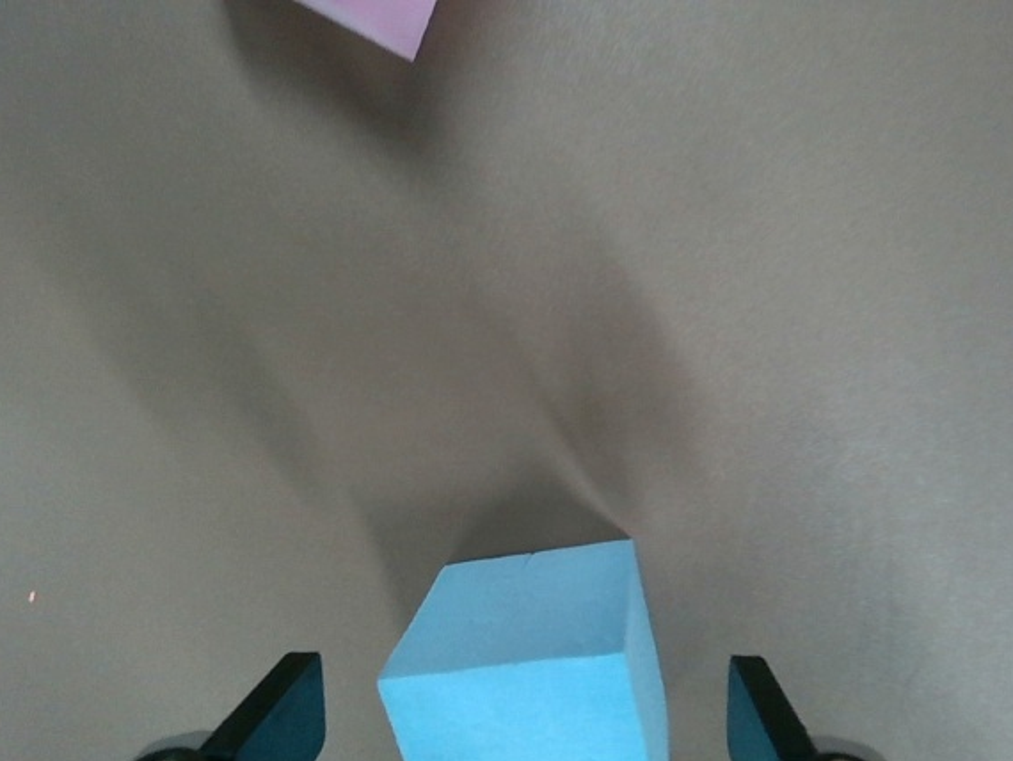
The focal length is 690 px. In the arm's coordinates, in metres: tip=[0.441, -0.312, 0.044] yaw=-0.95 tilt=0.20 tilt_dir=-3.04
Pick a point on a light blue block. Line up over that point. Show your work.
Light blue block: pixel (521, 680)
Where the gripper would land: (525, 694)
Offset right in the picture ~ 0.000 m
Offset up in the picture ~ 0.007 m
Picture right, in the arm's axes = (cos(yaw), sin(yaw)) = (cos(-0.95), sin(-0.95)) = (0.582, -0.813)
Picture up, in the arm's axes = (-sin(yaw), cos(yaw)) = (0.813, 0.582)
Move = offset right * picture right + offset up * picture up = 0.000 * (0.582, -0.813) + 0.007 * (0.813, 0.582) = (0.006, 0.004) m
New position = tip + move = (0.441, -0.312) + (0.006, 0.004) = (0.447, -0.308) m
Length of the move = sqrt(0.006**2 + 0.004**2) = 0.007 m
Lined up already (within 0.02 m)? 0.007 < 0.02, so yes
